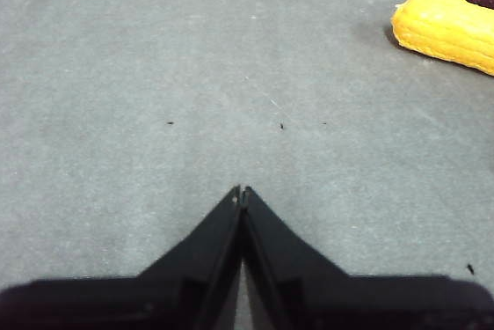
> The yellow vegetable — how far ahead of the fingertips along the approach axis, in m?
0.174 metres.
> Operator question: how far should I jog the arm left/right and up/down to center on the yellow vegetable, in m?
0.152 metres to the right, then 0.027 metres up.
